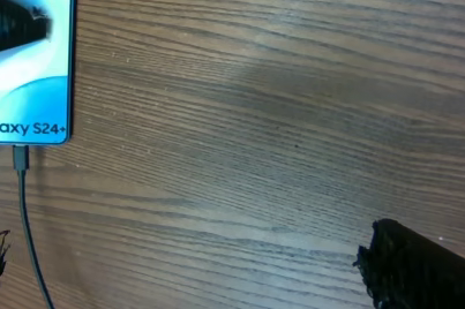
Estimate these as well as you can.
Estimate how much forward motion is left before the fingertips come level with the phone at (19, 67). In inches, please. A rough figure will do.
8 in more.
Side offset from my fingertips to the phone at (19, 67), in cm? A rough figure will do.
Close to 13 cm left.
